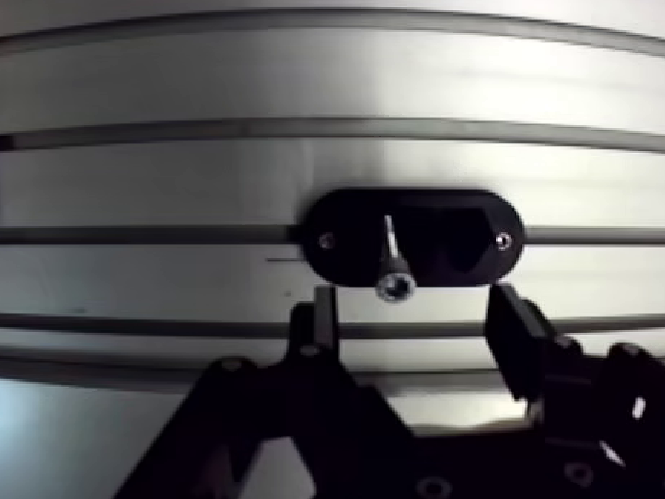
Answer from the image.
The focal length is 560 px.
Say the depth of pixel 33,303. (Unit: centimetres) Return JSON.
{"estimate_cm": 27.0}

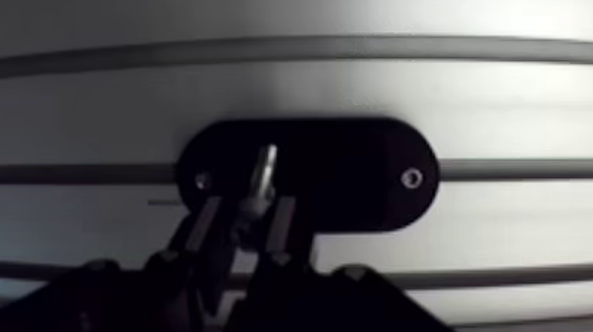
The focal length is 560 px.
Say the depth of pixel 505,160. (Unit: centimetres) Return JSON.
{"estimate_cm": 22.5}

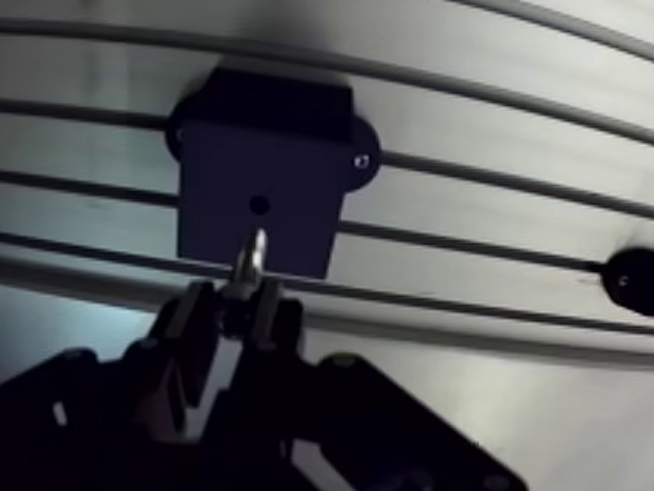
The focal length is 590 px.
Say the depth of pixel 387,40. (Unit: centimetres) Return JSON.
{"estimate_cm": 28.8}

